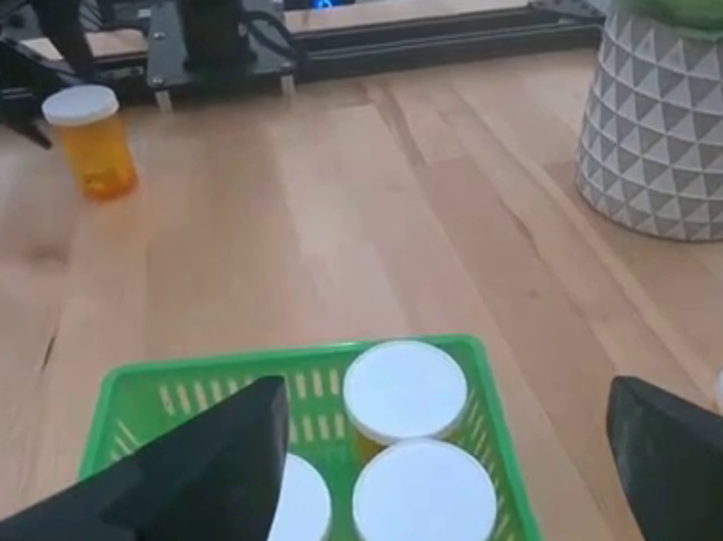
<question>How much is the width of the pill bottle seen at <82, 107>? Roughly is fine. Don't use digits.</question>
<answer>Four centimetres.</answer>
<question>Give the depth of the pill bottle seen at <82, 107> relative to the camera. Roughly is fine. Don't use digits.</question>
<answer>Forty centimetres.</answer>
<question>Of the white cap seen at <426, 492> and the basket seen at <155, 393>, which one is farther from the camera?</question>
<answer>The basket.</answer>
